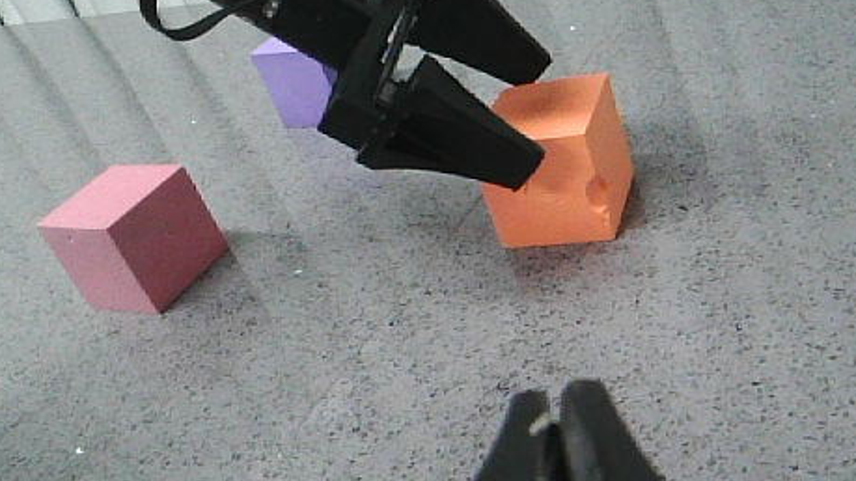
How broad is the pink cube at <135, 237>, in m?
about 0.081 m

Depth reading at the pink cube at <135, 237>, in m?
about 0.477 m

